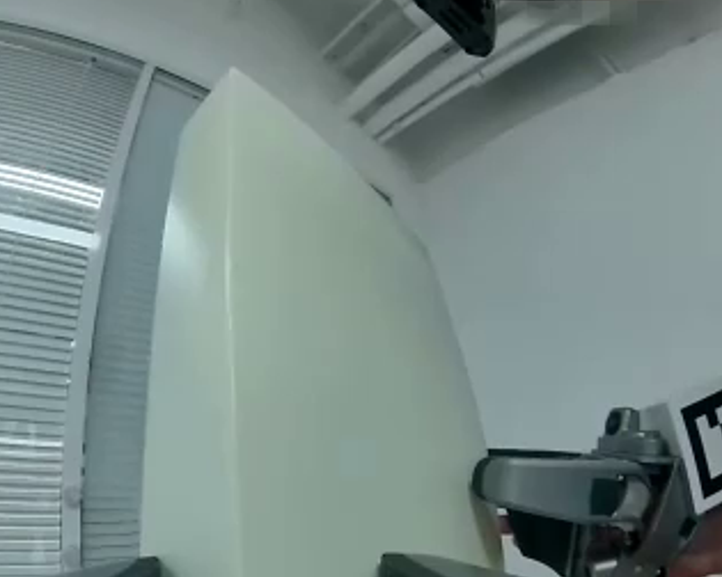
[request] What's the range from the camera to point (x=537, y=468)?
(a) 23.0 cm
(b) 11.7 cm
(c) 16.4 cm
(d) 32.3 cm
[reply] c
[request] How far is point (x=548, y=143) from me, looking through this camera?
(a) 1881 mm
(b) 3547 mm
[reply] a
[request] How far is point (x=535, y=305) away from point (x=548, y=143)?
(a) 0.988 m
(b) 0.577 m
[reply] a
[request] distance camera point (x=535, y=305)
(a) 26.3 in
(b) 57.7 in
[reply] b
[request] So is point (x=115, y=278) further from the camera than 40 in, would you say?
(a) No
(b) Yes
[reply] a
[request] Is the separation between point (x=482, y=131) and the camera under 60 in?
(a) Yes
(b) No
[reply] b
